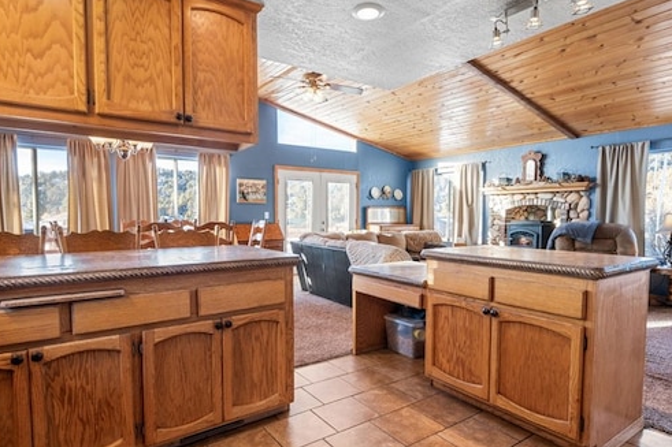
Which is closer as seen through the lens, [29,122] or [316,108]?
[29,122]

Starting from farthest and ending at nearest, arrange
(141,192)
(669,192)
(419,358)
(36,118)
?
1. (141,192)
2. (669,192)
3. (419,358)
4. (36,118)

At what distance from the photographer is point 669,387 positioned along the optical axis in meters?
2.52

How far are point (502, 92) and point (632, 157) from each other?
89.7 inches

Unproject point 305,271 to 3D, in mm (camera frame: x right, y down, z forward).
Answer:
(-414, 680, 5447)

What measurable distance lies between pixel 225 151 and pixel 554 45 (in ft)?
13.6

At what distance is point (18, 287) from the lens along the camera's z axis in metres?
1.47

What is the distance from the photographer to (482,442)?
6.37 ft

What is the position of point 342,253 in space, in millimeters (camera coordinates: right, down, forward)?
(89, 360, 4552)

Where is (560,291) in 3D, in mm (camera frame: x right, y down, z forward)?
(1060, 324, 1785)

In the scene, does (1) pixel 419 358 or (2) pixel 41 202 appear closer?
(1) pixel 419 358

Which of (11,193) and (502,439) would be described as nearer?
(502,439)

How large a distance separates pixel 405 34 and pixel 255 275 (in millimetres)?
1788

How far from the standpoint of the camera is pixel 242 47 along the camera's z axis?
2293 millimetres

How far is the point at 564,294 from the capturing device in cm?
177

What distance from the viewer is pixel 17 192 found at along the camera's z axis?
6062 mm

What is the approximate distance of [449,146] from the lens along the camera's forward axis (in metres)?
8.53

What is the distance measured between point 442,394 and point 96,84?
2615 millimetres

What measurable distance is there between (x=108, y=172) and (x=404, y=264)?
5660 mm

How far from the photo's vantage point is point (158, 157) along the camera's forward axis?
7.28 m

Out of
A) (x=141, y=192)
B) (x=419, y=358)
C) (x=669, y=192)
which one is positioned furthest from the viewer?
(x=141, y=192)

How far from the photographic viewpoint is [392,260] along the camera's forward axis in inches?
150

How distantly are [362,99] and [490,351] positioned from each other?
5966 mm
